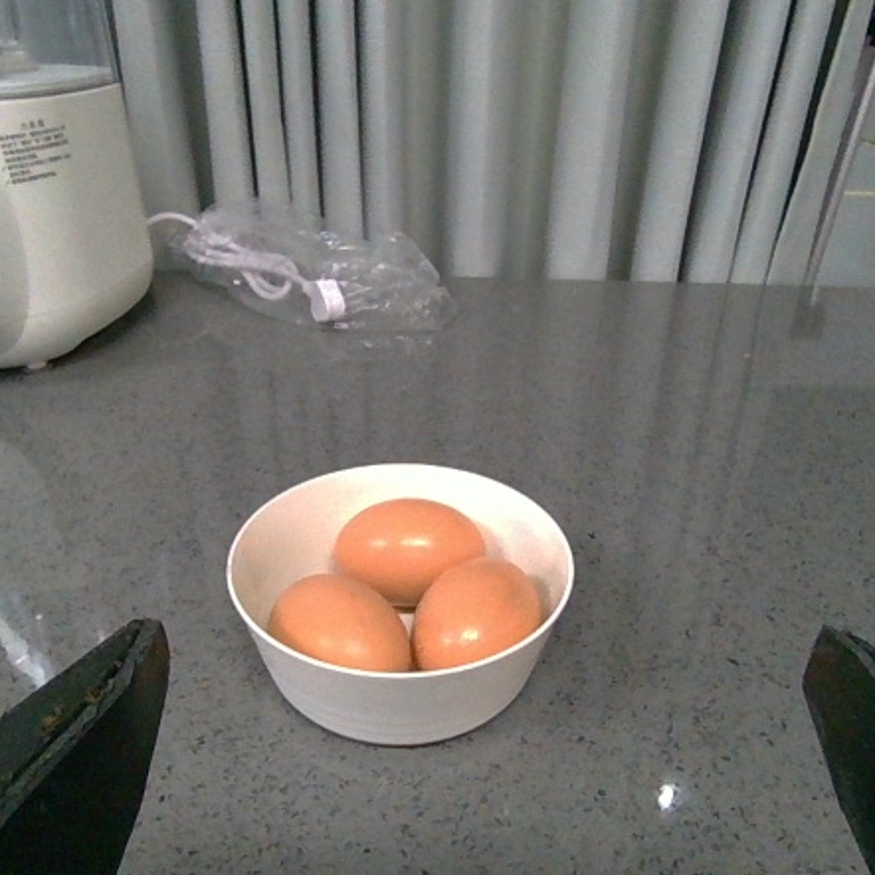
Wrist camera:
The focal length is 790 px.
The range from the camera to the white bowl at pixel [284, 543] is 11.7 inches.
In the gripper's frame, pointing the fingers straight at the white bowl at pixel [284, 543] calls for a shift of 2.2 inches to the left and 4.0 inches down.
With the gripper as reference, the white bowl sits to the left.
